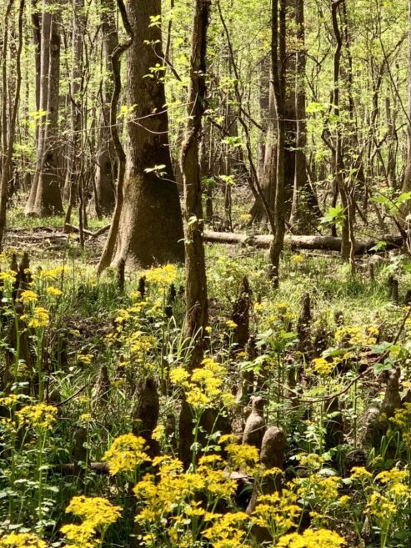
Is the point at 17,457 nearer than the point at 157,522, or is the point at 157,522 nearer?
the point at 157,522

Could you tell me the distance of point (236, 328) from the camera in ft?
20.6

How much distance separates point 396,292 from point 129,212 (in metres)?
3.89

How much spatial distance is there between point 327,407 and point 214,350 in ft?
5.83

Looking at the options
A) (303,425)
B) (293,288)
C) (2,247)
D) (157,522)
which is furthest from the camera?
(2,247)

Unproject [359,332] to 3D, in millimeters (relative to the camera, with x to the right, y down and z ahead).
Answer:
(1079, 409, 5175)

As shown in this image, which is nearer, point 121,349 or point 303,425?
point 303,425

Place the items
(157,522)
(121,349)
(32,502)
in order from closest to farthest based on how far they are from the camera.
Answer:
(157,522) < (32,502) < (121,349)

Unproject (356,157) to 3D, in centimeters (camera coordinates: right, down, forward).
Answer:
(215, -166, 1055)

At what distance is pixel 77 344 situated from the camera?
6.52 m

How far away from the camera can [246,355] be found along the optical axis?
16.8 ft

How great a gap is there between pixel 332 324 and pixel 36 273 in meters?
2.94

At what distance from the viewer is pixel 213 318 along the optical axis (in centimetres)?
747

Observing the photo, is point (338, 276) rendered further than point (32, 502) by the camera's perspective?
Yes

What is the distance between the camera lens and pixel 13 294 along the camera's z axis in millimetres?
7121

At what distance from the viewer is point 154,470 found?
13.1 ft

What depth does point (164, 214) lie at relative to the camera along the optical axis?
32.8 ft

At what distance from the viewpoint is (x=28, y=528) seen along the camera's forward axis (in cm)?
342

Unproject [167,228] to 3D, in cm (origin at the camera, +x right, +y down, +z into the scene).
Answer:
(-51, -61, 1002)

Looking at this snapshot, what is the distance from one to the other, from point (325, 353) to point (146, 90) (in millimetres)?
7538

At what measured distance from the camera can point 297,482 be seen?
3473 millimetres

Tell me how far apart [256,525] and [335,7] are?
7594 mm

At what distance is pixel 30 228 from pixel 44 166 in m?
3.82
